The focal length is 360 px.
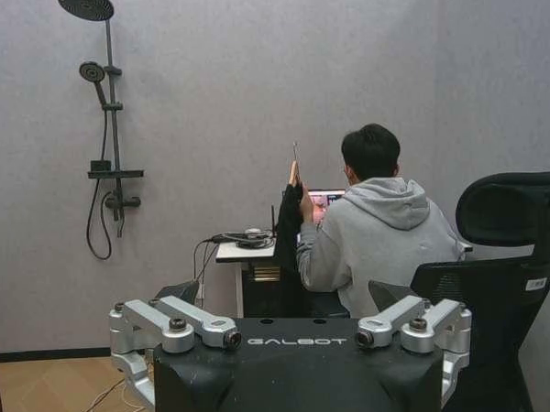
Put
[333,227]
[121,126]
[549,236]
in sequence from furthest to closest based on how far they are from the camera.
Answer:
[121,126], [333,227], [549,236]

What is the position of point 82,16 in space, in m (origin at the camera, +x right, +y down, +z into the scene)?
(-0.895, -0.884, 1.631)

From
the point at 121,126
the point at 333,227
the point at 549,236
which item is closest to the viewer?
the point at 549,236

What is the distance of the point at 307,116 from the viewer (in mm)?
2062

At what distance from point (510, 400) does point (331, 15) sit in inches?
75.66

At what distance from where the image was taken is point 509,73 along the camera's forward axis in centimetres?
151.5

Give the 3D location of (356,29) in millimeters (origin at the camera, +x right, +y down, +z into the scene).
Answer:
(457, -994, 2015)

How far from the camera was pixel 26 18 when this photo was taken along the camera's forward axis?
1.885 m

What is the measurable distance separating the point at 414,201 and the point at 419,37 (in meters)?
1.415

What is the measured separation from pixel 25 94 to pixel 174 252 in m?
1.201

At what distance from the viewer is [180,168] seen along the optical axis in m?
2.048

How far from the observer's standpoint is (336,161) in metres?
2.103

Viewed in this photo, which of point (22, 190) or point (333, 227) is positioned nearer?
point (333, 227)

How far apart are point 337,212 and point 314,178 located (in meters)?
1.016

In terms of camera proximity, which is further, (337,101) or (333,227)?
(337,101)

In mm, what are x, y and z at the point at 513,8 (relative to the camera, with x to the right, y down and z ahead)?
(980, -812, 1481)

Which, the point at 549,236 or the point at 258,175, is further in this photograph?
the point at 258,175

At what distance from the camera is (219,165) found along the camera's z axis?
2.062 m

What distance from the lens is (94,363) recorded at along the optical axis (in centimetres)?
208.8

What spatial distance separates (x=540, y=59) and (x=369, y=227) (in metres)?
0.993

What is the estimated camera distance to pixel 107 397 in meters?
1.785

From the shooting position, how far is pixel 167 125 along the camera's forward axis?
79.22 inches

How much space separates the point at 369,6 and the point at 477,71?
705 mm
